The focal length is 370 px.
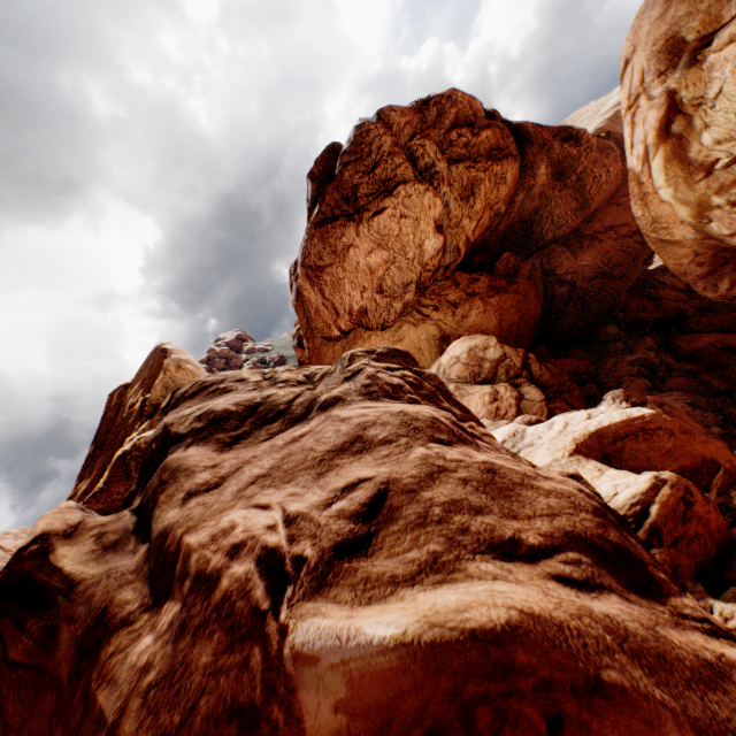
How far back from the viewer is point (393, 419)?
30.4ft

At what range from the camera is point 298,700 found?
4363 millimetres

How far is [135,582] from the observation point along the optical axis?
765cm

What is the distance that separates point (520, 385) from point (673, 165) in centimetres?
1507

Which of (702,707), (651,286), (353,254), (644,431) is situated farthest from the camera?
(651,286)

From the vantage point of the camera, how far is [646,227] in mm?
18031

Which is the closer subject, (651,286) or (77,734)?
(77,734)

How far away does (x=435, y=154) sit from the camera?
90.5 feet

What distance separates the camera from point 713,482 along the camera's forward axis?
1158 centimetres

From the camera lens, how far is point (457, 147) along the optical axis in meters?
27.5

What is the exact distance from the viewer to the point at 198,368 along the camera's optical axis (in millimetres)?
28469

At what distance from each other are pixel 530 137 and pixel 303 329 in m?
25.7

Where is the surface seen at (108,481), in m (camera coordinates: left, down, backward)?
(14.62, 6.39, -20.75)

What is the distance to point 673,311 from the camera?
39000 millimetres

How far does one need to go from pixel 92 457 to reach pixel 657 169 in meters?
38.4

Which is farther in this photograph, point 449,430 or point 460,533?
point 449,430

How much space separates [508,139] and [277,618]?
34.8 meters

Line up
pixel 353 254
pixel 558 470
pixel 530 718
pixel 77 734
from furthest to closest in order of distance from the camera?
1. pixel 353 254
2. pixel 558 470
3. pixel 77 734
4. pixel 530 718

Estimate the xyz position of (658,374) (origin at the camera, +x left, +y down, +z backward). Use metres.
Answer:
(-24.44, 0.53, -30.97)

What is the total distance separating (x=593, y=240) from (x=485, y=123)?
1497cm

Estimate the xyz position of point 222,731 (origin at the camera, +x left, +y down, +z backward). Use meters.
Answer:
(1.79, 4.48, -4.53)

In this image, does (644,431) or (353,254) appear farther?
(353,254)

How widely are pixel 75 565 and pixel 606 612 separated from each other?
422 inches
